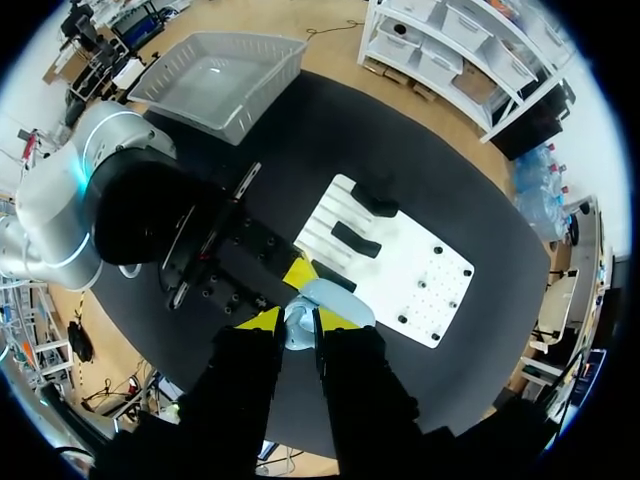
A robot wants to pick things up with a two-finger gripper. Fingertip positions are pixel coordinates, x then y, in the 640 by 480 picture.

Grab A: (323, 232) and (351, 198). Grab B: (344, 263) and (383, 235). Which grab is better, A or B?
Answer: B

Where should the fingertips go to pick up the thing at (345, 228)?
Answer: [[344, 254], [360, 228]]

